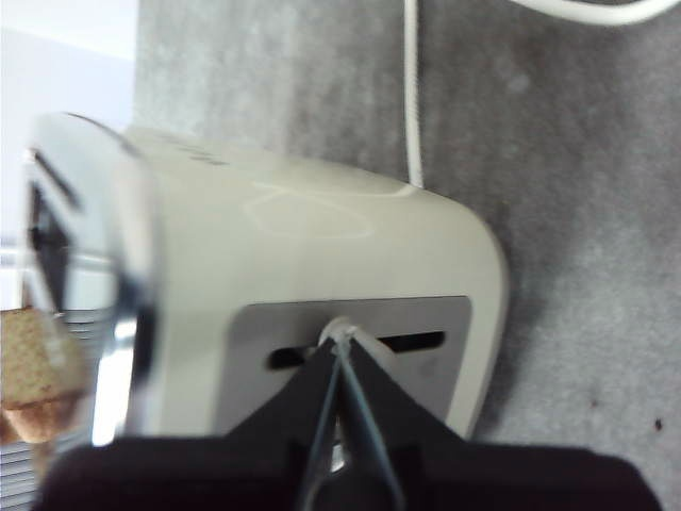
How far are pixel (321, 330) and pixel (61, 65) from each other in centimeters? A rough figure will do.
136
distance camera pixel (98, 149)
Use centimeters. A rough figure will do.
15
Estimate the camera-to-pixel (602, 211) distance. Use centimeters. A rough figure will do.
20
